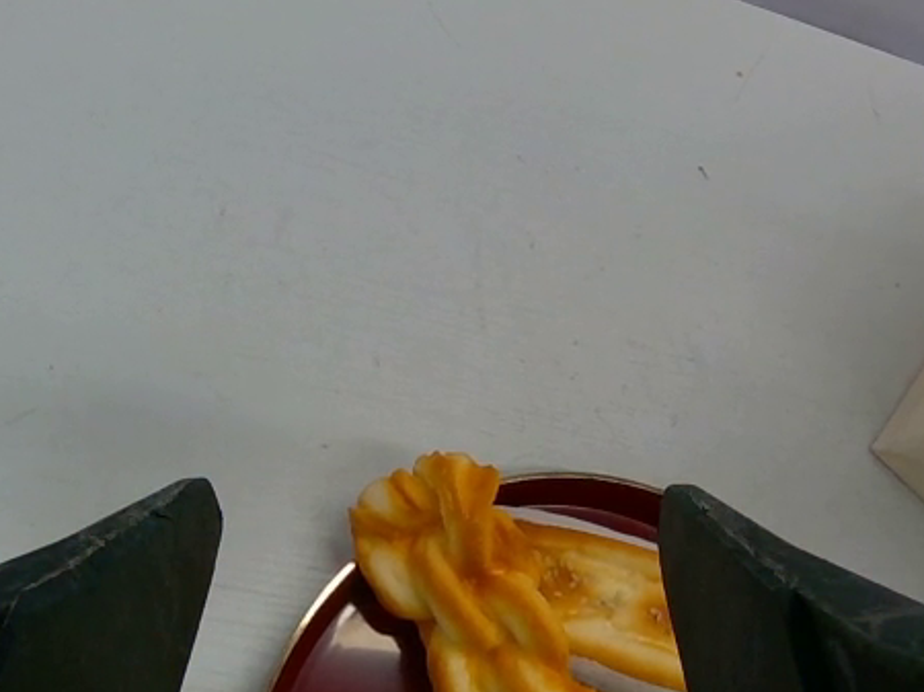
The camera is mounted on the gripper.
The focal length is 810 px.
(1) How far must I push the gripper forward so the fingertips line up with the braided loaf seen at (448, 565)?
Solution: Approximately 7.5 centimeters.
